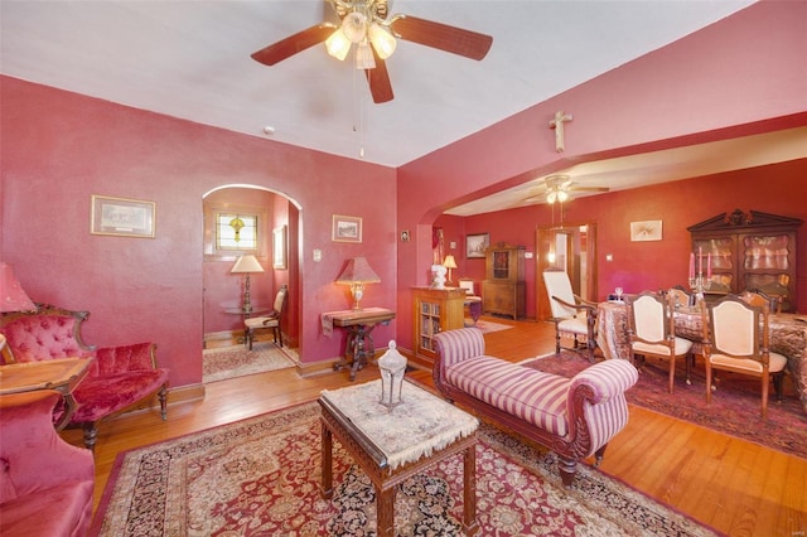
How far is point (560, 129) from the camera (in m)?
2.45
